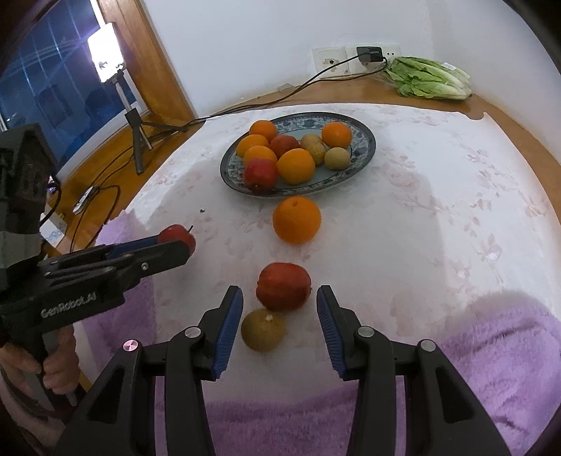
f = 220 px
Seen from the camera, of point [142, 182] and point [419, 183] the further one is point [142, 182].
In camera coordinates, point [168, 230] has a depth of 15.4 centimetres.
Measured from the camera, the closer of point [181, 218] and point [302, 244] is point [302, 244].
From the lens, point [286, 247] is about 17.0 centimetres away.
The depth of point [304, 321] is 13.2 centimetres.
